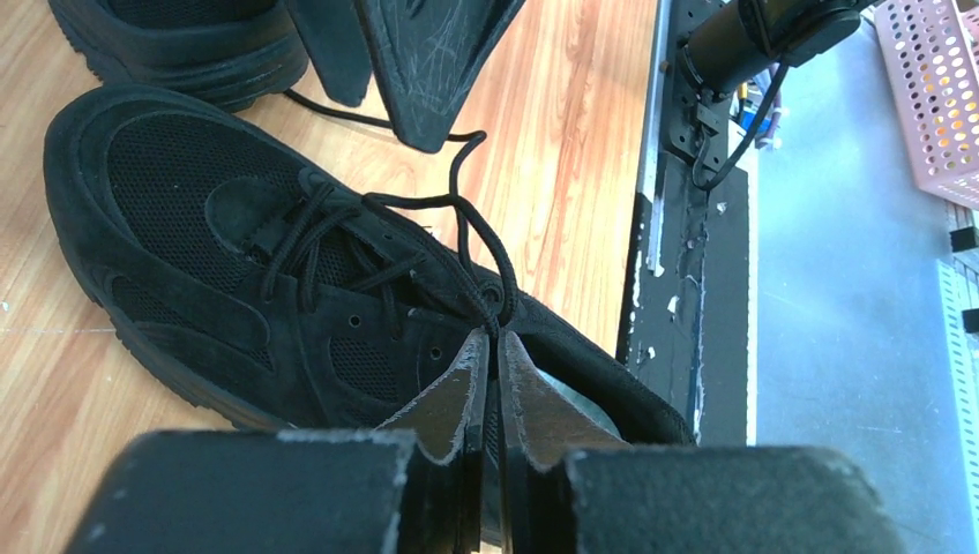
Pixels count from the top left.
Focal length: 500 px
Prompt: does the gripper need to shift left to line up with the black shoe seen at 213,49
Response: yes

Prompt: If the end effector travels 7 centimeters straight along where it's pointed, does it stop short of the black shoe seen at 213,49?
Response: yes

